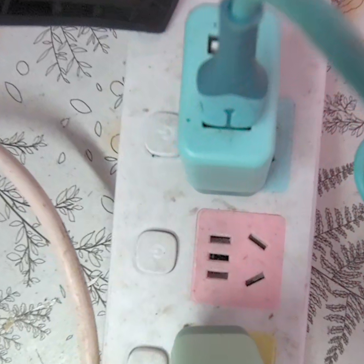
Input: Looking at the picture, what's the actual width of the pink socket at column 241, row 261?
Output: 3 cm
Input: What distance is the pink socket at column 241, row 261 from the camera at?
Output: 14 cm
